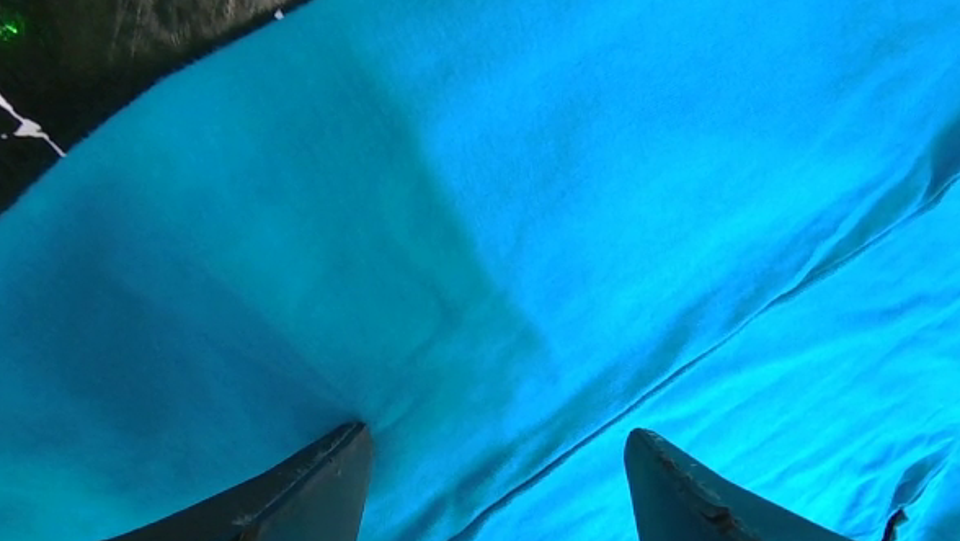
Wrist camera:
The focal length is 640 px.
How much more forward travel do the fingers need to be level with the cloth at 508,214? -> Approximately 1.1in.
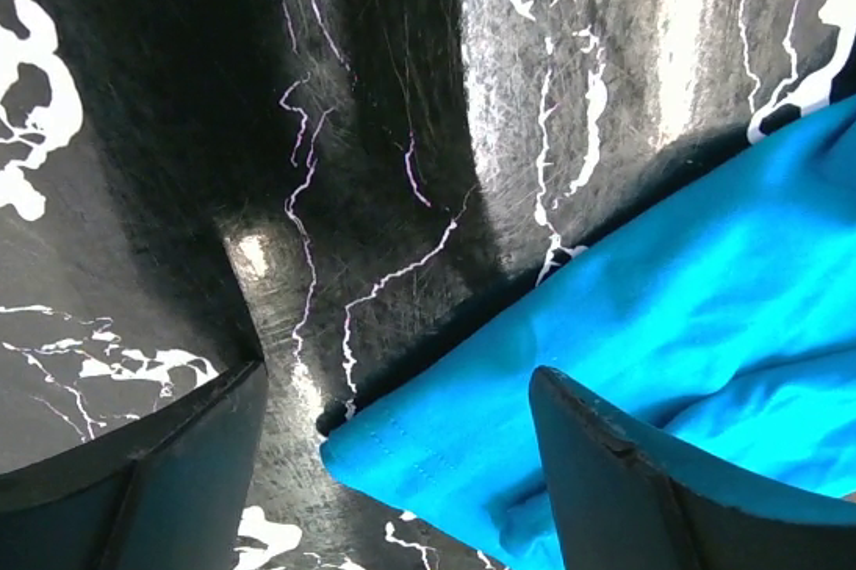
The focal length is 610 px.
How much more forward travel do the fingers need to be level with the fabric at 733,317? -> Approximately 0.4in.
